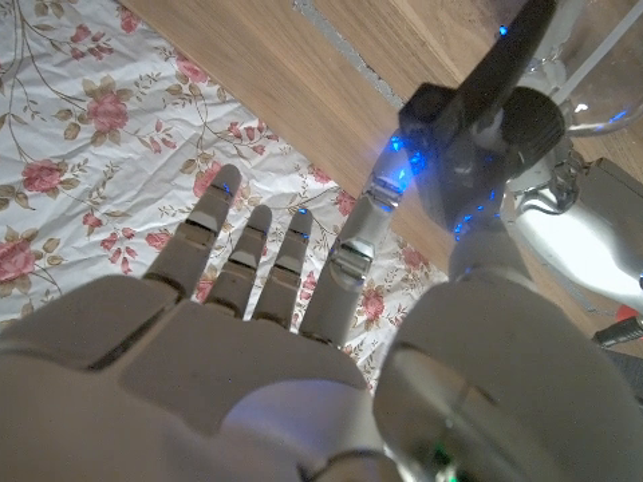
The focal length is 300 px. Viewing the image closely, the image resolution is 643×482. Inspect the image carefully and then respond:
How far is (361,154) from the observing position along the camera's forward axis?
493mm

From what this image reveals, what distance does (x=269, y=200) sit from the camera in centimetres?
56.0

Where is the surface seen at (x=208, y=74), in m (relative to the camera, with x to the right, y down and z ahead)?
(-0.190, -0.256, 0.495)

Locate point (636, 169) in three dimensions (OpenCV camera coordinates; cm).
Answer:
(29.2, -6.1, 30.4)

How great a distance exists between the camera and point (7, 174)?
0.39 metres

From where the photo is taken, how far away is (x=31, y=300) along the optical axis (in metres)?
0.39

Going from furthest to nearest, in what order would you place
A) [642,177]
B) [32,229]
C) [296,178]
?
[296,178] > [32,229] > [642,177]

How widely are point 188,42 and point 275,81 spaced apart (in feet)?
0.49

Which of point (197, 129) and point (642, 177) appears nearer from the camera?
point (642, 177)

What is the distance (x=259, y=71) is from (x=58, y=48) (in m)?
0.29

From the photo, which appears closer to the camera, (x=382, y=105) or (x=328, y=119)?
(x=382, y=105)

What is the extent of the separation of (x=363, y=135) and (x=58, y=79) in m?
0.45

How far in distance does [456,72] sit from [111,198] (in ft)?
1.57

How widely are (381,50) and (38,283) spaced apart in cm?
52.4

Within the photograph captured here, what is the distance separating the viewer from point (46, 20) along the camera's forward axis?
411 millimetres

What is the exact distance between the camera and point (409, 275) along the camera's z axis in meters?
0.69

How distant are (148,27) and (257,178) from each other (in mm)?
269

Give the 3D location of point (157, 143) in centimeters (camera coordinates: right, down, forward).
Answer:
(-26.7, -14.5, 47.2)

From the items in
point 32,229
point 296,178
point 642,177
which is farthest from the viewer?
point 296,178

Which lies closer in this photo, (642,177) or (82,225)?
(642,177)

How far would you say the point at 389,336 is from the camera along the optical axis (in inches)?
25.32

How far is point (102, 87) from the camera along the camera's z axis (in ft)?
1.44

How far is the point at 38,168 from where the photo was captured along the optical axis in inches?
15.86
